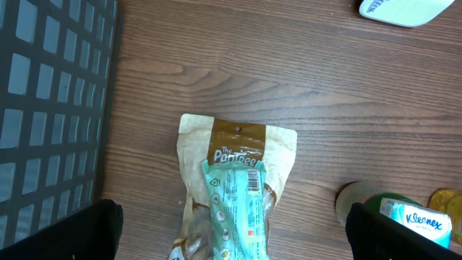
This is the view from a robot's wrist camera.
fingertip-to-bag at (238,144) distance (millimetres) = 197
gripper tip distance to the teal packet at (234,202) (millimetres) = 174
